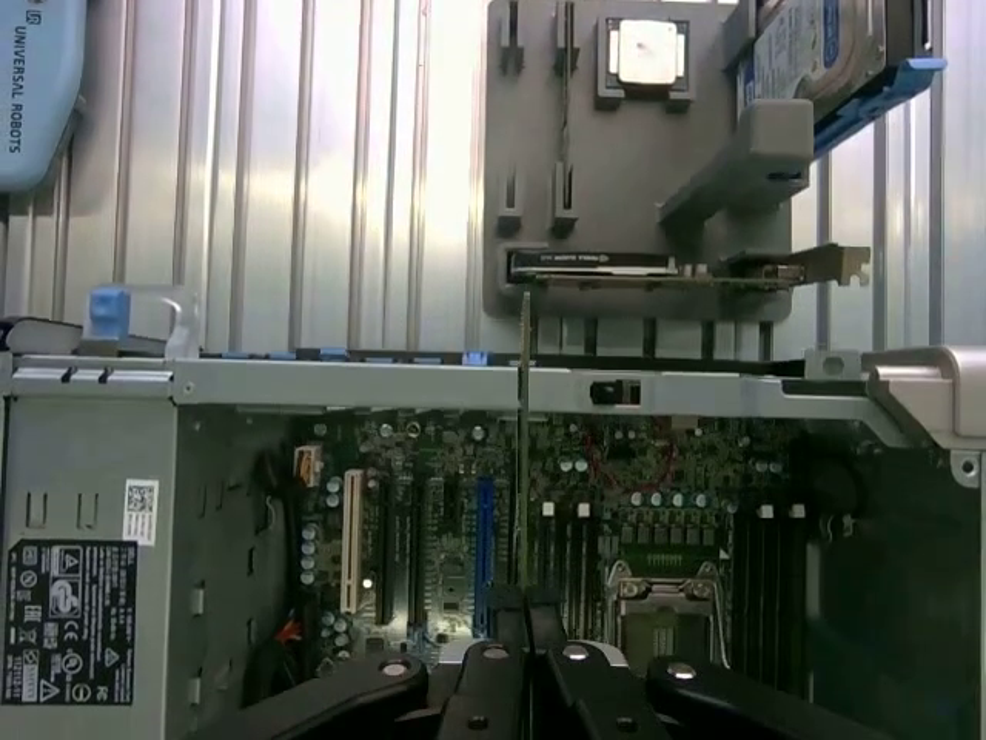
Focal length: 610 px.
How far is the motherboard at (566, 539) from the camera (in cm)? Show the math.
Physical size ≈ 27.7 cm
Endpoints: (298, 541), (735, 539)
Size in the image = sqrt((735 - 298)^2 + (541 - 539)^2) = 437 px
Depth = focal length * physical size / size in the image = 610 * 27.7 / 437 = 38.7 cm
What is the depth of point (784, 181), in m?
0.37
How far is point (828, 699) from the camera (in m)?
0.36
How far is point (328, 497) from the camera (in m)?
0.37
